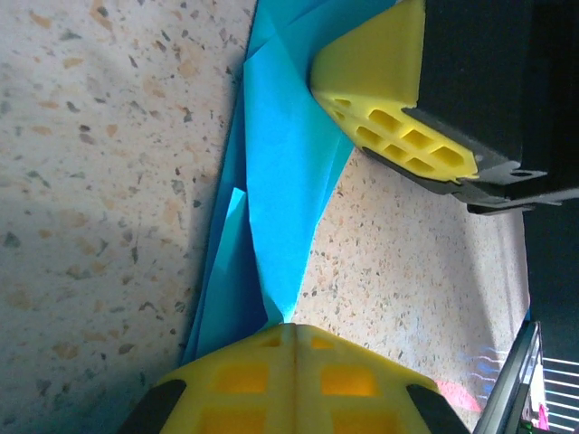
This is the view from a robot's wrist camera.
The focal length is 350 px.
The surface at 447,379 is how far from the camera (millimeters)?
219 millimeters from the camera.
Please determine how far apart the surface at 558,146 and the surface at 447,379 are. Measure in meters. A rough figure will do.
Roughly 0.17 meters in a straight line.
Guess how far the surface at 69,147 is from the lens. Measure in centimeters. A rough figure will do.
It's roughly 6 centimeters from the lens.
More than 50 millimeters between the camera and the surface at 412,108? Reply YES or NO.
YES
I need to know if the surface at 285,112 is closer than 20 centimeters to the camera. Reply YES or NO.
YES
